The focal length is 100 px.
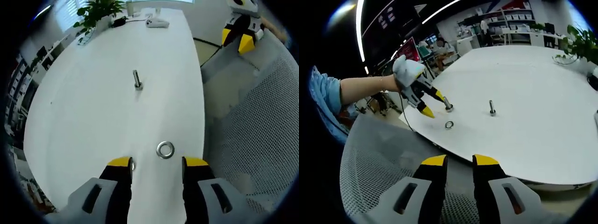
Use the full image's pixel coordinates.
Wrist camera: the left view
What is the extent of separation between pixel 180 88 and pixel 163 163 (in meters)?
0.181

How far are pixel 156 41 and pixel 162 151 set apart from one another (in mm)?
412

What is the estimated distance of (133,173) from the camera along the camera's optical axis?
174 mm

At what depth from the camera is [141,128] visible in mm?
210

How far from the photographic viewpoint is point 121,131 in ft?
0.683

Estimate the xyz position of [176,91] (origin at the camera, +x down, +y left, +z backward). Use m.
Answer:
(-0.057, -0.053, -0.241)

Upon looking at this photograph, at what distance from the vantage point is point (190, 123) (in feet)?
0.687

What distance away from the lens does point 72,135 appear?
8.11 inches

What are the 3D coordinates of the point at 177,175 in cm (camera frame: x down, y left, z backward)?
(12.7, -4.5, -17.0)

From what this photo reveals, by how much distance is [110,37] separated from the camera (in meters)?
0.405

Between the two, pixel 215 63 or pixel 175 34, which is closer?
pixel 215 63

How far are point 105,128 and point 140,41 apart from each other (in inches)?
14.96

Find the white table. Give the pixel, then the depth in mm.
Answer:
[84, 121], 220 mm

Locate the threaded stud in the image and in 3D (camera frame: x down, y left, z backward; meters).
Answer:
[136,79], at (-0.077, 0.041, -0.214)

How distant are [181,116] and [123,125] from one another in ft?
0.426

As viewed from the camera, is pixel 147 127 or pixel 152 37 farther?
pixel 152 37

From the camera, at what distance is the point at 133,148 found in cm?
19.4

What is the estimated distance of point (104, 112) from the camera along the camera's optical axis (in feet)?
0.745

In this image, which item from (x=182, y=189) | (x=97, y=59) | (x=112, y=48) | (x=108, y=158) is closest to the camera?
(x=182, y=189)

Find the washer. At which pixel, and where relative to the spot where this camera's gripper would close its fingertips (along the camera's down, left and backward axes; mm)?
(165, 150), offset (23, -23, -67)
